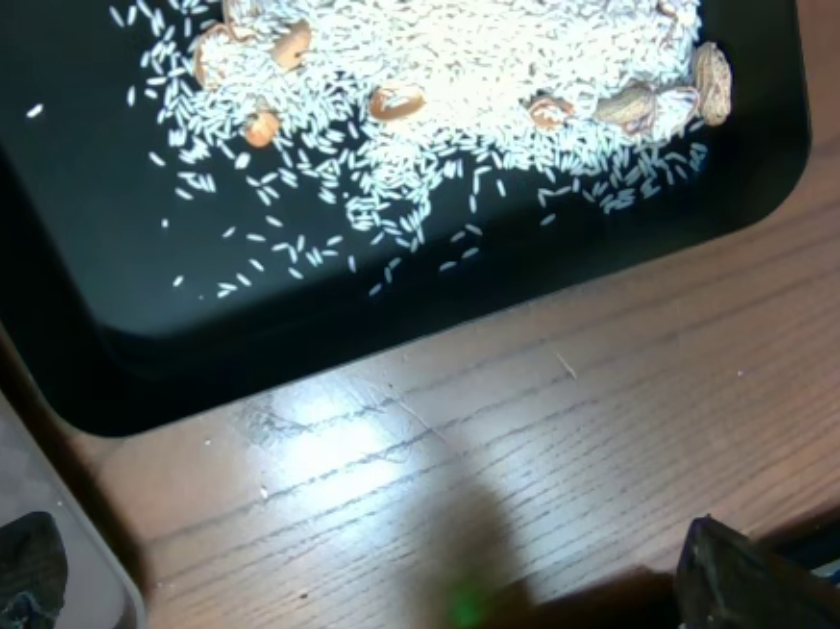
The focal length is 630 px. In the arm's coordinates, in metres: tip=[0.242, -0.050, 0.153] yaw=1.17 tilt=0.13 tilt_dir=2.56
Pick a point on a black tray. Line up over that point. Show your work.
Black tray: at (50, 195)
Spot straight below the gripper: (355, 310)
Error right in the picture ≈ -0.116 m
Error up in the picture ≈ 0.044 m
Picture right, in the arm's axes = (cos(yaw), sin(yaw)) = (cos(1.17), sin(1.17)) = (0.390, 0.921)
Picture up, in the arm's axes = (-sin(yaw), cos(yaw)) = (-0.921, 0.390)
Move = error right × picture right + error up × picture up = -0.116 × (0.390, 0.921) + 0.044 × (-0.921, 0.390) = (-0.086, -0.090) m
Target = tip + move = (0.242, -0.050) + (-0.086, -0.090) = (0.156, -0.140) m
Length of the move = √((-0.086)² + (-0.090)²) = 0.124 m
Already lined up (within 0.02 m)? 0.124 ≥ 0.02, so no
